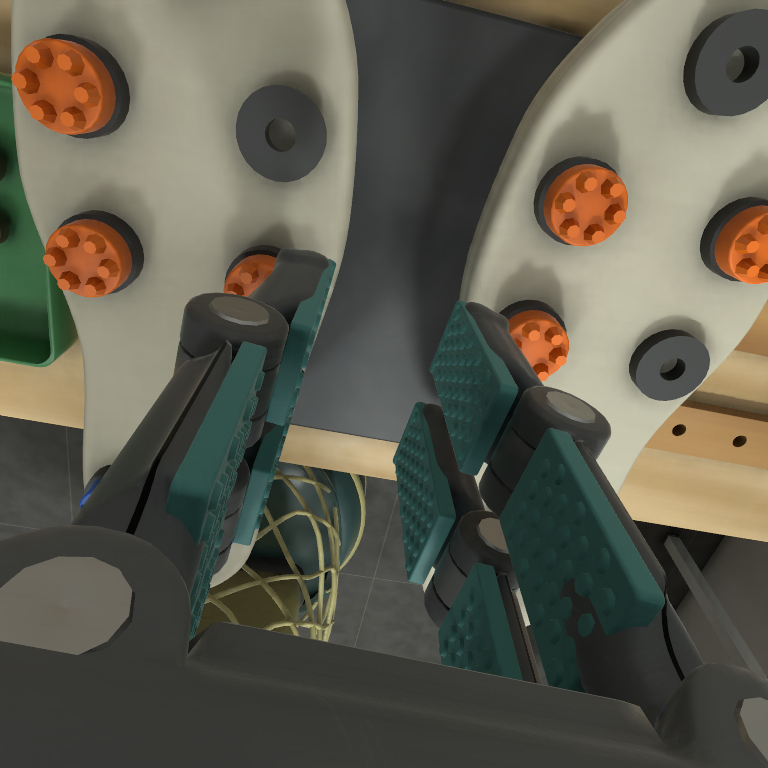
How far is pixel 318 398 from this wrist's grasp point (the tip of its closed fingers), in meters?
0.234

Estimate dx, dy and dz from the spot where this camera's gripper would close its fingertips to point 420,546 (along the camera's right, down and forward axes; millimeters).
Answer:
(12, 30, -13)

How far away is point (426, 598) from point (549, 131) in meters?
0.133

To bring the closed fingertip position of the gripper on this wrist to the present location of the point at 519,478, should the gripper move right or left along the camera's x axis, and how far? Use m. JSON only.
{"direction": "right", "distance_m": 0.027}

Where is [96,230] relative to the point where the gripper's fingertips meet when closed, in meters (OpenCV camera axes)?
(-0.079, -0.048, 0.031)

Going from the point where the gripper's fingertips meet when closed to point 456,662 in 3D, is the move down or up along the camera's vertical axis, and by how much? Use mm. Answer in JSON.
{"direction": "down", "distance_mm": 44}

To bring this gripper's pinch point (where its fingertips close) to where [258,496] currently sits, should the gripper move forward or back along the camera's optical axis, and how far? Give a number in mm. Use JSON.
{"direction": "back", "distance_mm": 23}

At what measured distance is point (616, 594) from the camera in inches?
2.40

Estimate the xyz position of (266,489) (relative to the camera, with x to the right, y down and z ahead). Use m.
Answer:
(-0.023, 0.021, 0.108)

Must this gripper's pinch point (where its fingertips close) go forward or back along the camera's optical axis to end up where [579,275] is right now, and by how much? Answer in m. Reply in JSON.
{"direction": "forward", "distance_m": 0.052}

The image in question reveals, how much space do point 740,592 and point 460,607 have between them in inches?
63.86

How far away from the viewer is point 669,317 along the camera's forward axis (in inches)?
7.40

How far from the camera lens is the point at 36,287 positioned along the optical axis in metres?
0.332

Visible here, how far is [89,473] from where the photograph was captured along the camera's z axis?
216 mm

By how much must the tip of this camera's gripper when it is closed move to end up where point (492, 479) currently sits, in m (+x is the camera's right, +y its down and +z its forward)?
(0.023, 0.013, -0.031)

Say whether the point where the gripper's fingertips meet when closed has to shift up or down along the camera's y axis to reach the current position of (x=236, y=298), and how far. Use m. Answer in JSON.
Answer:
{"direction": "up", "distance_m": 0.018}

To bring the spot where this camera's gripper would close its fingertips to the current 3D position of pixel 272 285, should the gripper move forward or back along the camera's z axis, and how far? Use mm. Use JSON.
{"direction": "back", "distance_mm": 26}

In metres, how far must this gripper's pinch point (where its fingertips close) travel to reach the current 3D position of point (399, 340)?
0.215

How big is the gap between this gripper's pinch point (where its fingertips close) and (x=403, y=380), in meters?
0.226

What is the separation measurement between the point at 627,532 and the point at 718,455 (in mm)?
377
